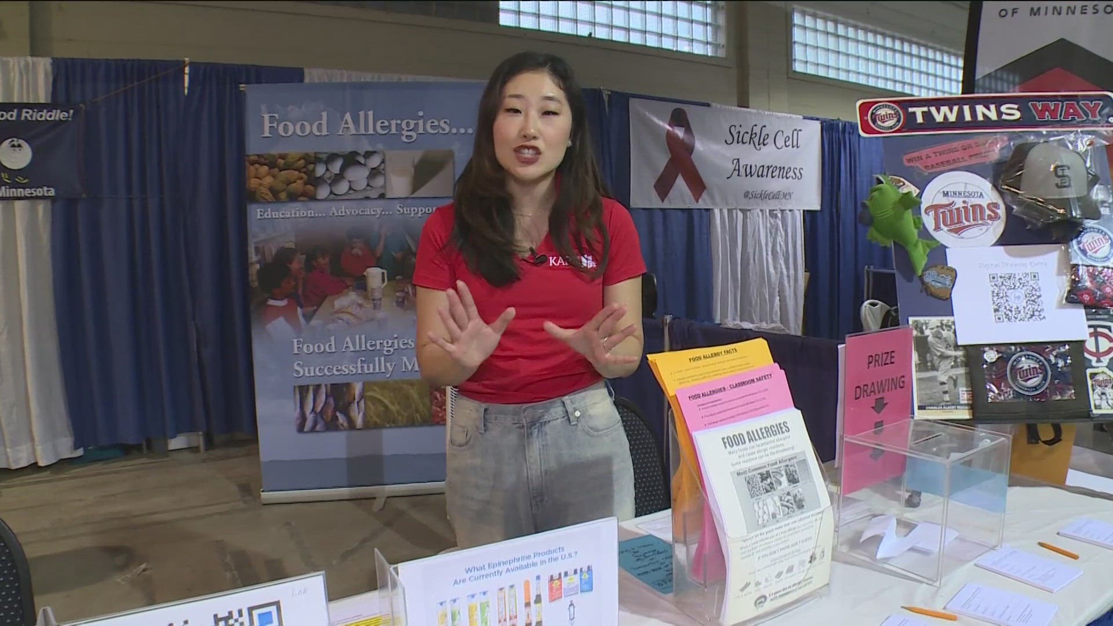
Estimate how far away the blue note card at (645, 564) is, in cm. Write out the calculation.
Edge pixels: (653, 535), (653, 589)
Real size ~ 8.2 cm
Size in the image = 589 - 535 = 54 px
Focal length ~ 680 px
Distance = focal length * real size / size in the image = 680 * 8.2 / 54 = 103.3 cm
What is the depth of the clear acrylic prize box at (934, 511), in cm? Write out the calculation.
Edge pixels: (836, 502), (1006, 502)
Real size ~ 26.5 cm
Size in the image = 1006 - 836 = 170 px
Distance = focal length * real size / size in the image = 680 * 26.5 / 170 = 106.0 cm
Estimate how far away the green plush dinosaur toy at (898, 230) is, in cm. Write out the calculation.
Edge pixels: (869, 192), (939, 245)
Real size ~ 18.8 cm
Size in the image = sqrt((939 - 869)**2 + (245 - 192)**2) = 88 px
Distance = focal length * real size / size in the image = 680 * 18.8 / 88 = 145.3 cm
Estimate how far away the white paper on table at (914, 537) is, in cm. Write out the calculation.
Edge pixels: (859, 537), (956, 537)
Real size ~ 14.6 cm
Size in the image = 956 - 859 = 97 px
Distance = focal length * real size / size in the image = 680 * 14.6 / 97 = 102.4 cm
